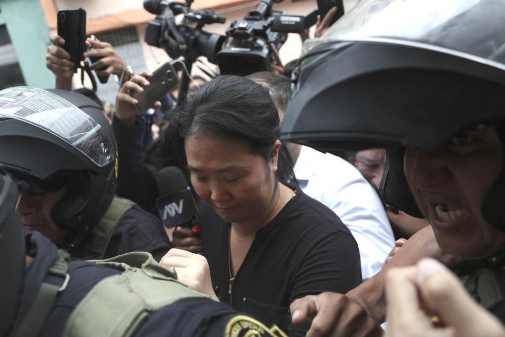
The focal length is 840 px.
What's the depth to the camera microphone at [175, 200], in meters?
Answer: 1.55m
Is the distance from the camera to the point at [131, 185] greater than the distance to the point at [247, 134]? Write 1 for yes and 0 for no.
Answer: 1
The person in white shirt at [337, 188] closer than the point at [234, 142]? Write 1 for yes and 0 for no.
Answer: 0
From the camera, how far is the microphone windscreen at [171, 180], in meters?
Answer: 1.58m
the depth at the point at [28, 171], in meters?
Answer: 1.44m
